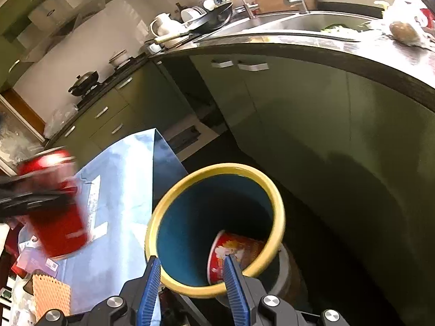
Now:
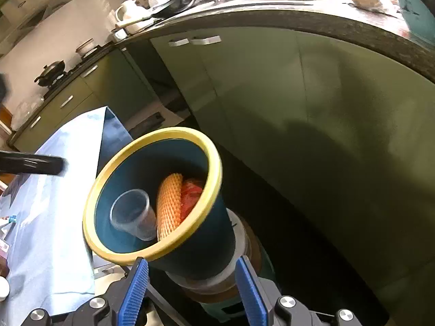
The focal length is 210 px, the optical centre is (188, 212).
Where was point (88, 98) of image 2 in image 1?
[124, 110]
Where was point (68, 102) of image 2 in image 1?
[104, 113]
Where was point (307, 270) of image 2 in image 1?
[338, 291]
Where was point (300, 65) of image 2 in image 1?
[348, 103]
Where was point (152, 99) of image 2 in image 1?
[187, 113]
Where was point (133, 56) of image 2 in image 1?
[169, 70]
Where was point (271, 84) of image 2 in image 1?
[318, 116]
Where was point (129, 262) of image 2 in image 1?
[201, 296]
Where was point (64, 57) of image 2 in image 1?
[97, 67]
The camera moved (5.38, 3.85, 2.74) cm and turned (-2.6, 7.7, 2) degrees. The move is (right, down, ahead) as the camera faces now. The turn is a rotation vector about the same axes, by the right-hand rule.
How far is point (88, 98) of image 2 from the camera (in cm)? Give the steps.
Same point in image 1: (124, 110)
Lens distortion: too large to triangulate
Depth ≈ 146.1 cm
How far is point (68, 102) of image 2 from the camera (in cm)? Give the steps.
Same point in image 1: (104, 113)
Lens distortion: too large to triangulate
Depth ≈ 139.5 cm
